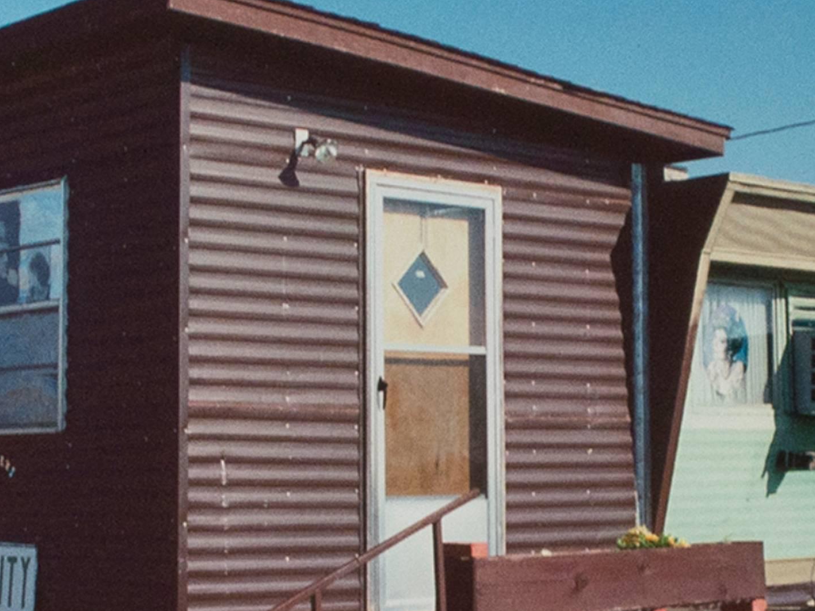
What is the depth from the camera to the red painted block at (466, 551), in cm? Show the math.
Opposite edges: (443, 550), (488, 550)
Real span across the view ~ 21.9 cm
Span in the image = 488 - 443 = 45 px
Focal length ~ 1640 px
Depth = focal length * real span / span in the image = 1640 * 21.9 / 45 = 798.1 cm
